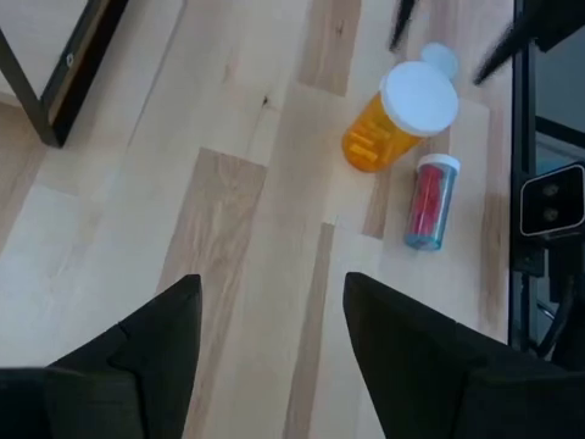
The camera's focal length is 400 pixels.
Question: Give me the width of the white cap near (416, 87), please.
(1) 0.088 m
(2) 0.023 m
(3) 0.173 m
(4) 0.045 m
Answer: 4

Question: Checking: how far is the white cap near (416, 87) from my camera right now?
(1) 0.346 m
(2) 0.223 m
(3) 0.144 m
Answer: 2

